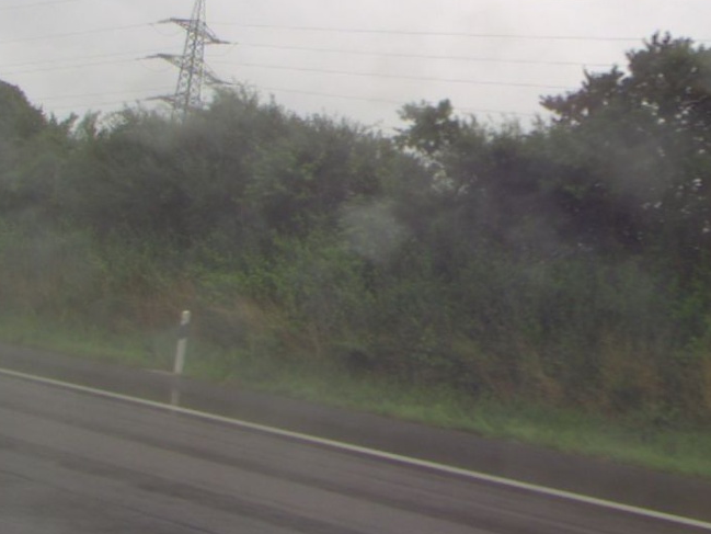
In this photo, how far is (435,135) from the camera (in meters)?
22.4

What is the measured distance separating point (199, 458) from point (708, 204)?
12869 millimetres

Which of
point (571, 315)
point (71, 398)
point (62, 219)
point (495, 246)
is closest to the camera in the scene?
point (71, 398)

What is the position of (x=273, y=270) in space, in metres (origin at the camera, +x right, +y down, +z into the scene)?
(-1.77, 0.07, 24.16)

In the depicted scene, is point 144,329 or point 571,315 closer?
point 571,315

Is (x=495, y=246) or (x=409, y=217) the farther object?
(x=409, y=217)

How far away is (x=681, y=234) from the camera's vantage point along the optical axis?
20516 millimetres

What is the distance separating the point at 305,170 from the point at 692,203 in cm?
878

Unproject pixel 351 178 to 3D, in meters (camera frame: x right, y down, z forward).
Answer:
(-0.05, -2.03, 26.02)

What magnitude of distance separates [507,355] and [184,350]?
561cm

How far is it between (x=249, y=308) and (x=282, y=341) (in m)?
1.48

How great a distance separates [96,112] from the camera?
32.2m

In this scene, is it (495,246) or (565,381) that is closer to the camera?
(565,381)

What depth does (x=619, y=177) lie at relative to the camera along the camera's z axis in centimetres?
2140

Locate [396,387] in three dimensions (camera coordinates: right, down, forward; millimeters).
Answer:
(735, 2038, 18960)

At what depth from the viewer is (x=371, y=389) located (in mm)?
16808

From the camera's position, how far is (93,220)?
1131 inches

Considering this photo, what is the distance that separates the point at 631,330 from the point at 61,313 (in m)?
13.2

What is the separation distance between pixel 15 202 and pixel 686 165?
19157mm

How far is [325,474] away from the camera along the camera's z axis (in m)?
9.57

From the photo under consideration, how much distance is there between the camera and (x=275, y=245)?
25.1 meters

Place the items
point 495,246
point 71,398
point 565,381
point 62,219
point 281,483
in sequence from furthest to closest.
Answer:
1. point 62,219
2. point 495,246
3. point 565,381
4. point 71,398
5. point 281,483

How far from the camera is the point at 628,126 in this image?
19.2 meters
